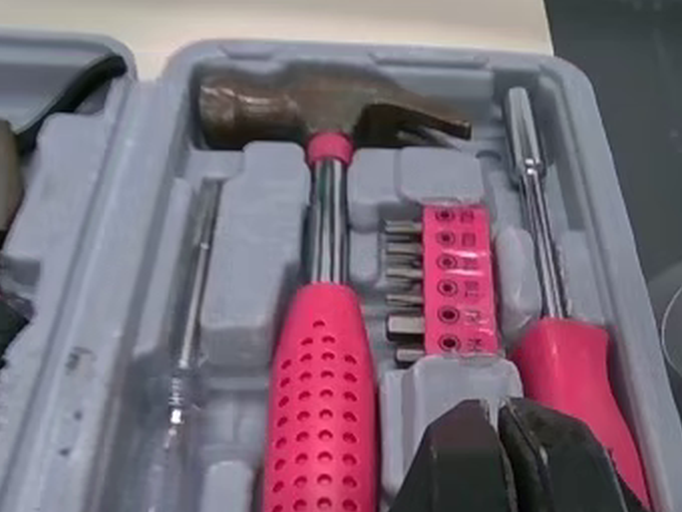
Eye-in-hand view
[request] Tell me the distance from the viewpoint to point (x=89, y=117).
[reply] Approx. 217 millimeters.
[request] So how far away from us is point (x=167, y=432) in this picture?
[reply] Approx. 155 millimeters.
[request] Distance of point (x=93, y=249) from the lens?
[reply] Approx. 181 millimeters.
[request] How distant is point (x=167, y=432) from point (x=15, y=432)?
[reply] Approx. 27 millimeters.
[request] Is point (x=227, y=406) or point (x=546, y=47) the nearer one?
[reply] Point (x=227, y=406).
